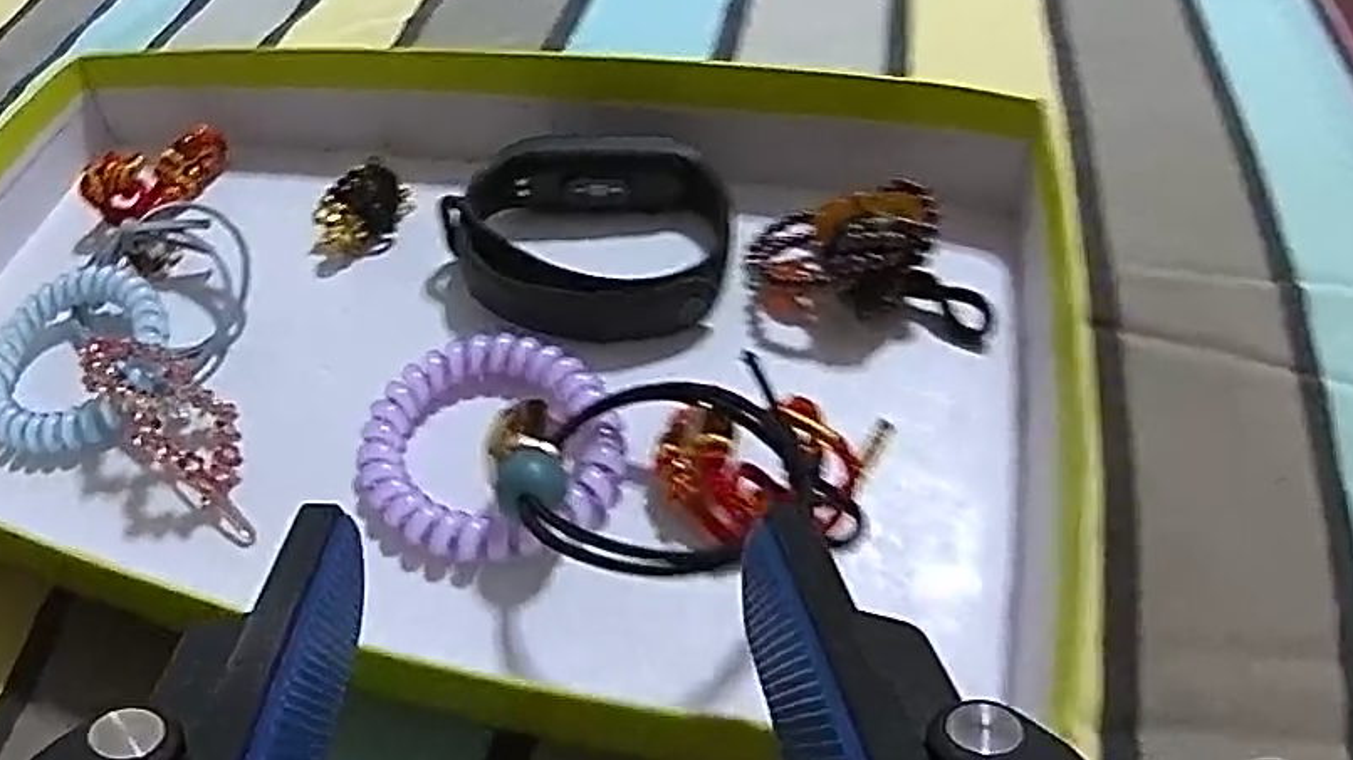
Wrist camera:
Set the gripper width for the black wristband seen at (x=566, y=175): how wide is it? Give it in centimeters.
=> 6.6
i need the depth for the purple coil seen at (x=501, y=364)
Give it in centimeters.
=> 21.4
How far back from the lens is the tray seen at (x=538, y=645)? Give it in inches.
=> 6.9
